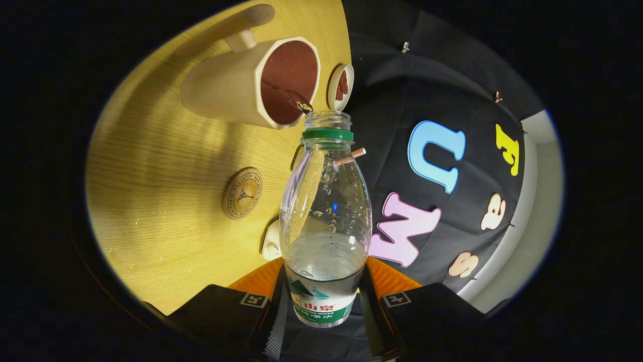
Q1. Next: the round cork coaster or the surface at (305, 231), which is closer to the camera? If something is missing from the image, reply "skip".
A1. The surface at (305, 231) is the nearer one.

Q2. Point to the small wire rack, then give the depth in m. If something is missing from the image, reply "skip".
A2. skip

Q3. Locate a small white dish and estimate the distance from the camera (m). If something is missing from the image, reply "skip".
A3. (341, 86), 0.460 meters

